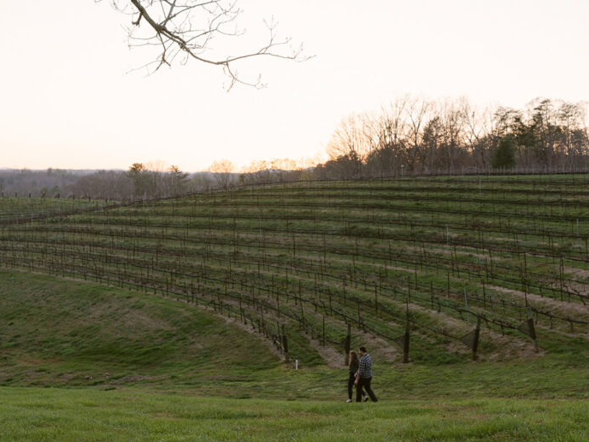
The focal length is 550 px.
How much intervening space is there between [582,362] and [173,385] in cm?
1509

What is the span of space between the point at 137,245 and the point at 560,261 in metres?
39.3

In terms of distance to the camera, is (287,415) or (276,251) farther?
(276,251)

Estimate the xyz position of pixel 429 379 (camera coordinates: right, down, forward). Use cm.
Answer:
(462, 541, 1827)

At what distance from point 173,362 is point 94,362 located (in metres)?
5.30

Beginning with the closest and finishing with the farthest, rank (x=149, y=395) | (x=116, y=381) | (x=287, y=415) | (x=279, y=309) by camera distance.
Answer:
(x=287, y=415) → (x=149, y=395) → (x=116, y=381) → (x=279, y=309)

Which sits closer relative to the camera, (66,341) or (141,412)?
(141,412)

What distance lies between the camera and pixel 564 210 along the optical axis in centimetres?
4628

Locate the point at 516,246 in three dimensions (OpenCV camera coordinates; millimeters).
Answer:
(15572, 1807, 37167)

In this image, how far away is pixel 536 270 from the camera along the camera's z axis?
3135 centimetres

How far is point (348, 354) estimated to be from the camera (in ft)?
72.9

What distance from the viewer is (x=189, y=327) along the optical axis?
3056cm

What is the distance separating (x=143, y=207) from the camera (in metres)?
76.5

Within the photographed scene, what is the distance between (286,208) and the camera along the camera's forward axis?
2567 inches

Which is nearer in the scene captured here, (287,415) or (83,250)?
(287,415)

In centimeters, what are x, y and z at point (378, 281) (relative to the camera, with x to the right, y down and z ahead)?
(532, 386, 3418)

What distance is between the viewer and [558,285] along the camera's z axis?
28.0 meters

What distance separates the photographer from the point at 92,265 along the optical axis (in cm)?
4941

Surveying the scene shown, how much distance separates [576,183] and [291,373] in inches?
1868

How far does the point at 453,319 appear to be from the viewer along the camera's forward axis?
82.0 feet

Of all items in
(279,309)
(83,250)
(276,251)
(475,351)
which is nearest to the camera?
(475,351)

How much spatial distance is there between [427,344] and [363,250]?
68.8ft

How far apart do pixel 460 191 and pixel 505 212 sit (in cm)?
1146
